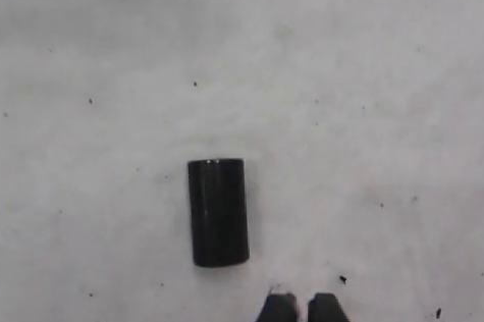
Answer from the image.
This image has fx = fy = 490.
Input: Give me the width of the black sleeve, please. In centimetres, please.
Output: roughly 1.8 cm
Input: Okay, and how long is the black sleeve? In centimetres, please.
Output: roughly 3.5 cm
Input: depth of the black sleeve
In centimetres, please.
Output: roughly 15.7 cm
